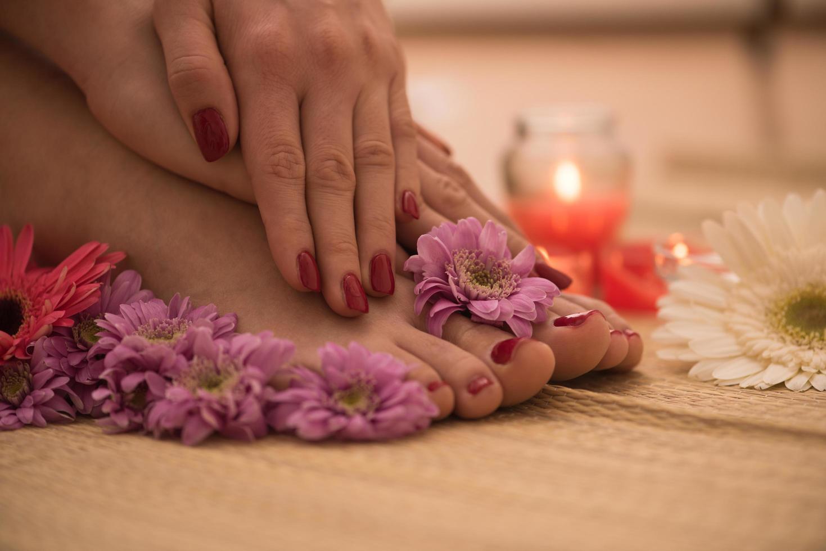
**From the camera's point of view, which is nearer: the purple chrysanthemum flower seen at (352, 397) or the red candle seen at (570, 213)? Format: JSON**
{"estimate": "purple chrysanthemum flower"}

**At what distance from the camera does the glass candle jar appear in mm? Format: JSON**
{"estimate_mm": 817}

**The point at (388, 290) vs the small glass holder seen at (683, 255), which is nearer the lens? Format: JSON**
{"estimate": "point at (388, 290)"}

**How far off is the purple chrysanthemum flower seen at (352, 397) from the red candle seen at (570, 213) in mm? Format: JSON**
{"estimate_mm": 377}

